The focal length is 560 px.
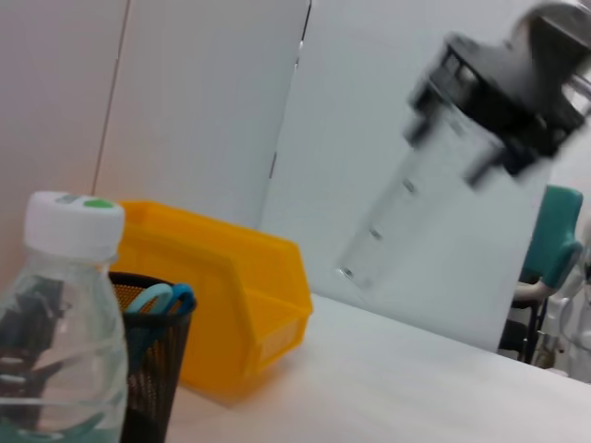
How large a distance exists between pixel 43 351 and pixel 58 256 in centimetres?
3.2

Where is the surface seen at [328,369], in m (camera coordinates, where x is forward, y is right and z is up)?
(0.588, 0.041, -0.152)

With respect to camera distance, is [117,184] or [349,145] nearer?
[117,184]

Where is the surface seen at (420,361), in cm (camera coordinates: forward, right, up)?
(68.2, 15.9, -16.6)

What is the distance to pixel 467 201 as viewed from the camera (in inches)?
31.86

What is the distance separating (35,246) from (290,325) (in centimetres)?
35.2

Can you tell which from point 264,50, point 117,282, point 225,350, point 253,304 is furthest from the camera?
point 264,50

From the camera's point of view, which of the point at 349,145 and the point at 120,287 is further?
the point at 349,145

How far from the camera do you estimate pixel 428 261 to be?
2.733 feet

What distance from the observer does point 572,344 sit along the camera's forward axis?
1.74m

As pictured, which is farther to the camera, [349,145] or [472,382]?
[349,145]

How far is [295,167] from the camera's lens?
904 millimetres

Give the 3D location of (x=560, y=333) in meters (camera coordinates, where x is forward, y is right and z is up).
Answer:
(2.145, 1.027, -0.415)

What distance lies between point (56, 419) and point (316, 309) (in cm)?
63.1

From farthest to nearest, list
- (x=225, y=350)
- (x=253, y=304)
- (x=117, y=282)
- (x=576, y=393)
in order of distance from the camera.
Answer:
(x=576, y=393), (x=253, y=304), (x=225, y=350), (x=117, y=282)

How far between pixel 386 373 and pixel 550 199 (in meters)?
1.32

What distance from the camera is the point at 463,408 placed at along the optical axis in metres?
0.56

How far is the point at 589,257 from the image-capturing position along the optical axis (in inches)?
78.23

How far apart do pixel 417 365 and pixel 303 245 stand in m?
0.30

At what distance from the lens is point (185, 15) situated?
607mm

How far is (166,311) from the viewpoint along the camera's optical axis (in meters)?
0.34

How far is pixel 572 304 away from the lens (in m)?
2.01

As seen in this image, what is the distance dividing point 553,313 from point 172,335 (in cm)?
220.0
